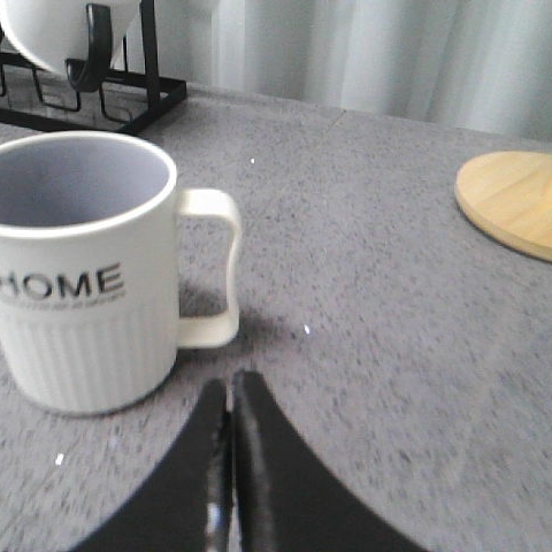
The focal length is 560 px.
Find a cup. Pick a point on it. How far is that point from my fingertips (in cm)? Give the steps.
Where the fingertips would meet: pixel (237, 418), depth ≈ 11.7 cm
Cup: pixel (63, 217), depth ≈ 25.1 cm
Ahead = object depth - fingertip depth = 25.1 - 11.7 = 13.4 cm
Right of the fingertips ≈ -7.4 cm
Down from the fingertips ≈ -5.2 cm
Distance = √(ahead² + right² + down²) = √(13.4² + (-7.4)² + (-5.2)²) = 16.2 cm
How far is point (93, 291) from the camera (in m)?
0.20
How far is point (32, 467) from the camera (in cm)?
22.1
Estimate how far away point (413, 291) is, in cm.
31.5
